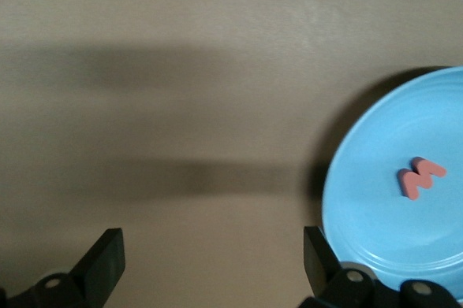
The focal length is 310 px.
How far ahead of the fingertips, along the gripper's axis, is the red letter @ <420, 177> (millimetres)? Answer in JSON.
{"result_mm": 74}
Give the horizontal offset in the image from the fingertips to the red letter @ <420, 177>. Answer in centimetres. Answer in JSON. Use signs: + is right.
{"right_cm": 16}
